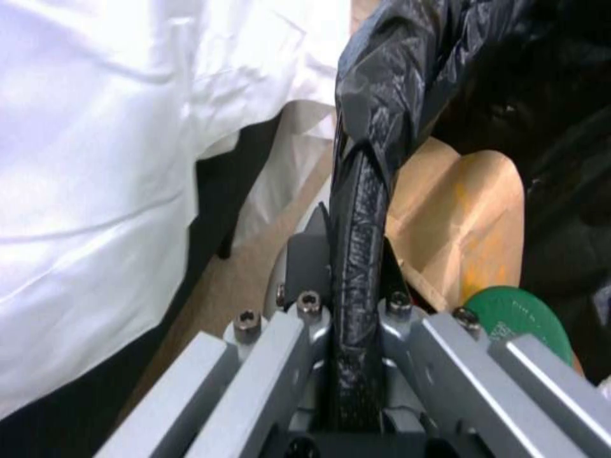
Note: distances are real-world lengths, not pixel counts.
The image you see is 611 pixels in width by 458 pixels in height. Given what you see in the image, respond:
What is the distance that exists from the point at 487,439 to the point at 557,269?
18.8cm

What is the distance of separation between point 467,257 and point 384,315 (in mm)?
82

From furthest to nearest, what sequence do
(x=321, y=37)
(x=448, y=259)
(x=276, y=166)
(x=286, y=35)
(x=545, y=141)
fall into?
(x=276, y=166) → (x=321, y=37) → (x=286, y=35) → (x=545, y=141) → (x=448, y=259)

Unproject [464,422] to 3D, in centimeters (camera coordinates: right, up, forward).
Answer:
(3.5, -3.1, 6.7)

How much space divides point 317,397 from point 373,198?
44 millimetres

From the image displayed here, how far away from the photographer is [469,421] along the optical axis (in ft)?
0.214

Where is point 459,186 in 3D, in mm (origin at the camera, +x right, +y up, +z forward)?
(79, 16, 157)

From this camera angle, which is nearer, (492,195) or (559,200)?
(492,195)

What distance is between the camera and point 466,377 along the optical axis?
65 mm

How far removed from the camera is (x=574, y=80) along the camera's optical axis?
0.164m

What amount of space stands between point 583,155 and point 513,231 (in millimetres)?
63

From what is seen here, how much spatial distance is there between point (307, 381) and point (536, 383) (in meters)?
0.053

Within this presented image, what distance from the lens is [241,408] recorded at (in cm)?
6.0

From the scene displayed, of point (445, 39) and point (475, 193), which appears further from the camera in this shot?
point (475, 193)

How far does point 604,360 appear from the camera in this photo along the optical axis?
0.620 ft

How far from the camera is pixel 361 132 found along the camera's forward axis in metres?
0.080

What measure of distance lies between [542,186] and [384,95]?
168 mm

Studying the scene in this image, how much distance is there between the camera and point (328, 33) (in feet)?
0.902

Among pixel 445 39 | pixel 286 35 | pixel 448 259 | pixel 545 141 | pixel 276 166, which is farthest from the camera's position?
pixel 276 166

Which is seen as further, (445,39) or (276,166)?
(276,166)

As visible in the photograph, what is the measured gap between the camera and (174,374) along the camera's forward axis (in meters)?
0.068

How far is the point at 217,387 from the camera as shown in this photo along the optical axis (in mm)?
73

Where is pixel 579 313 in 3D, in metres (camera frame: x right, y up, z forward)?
(0.177, -0.041, 0.197)
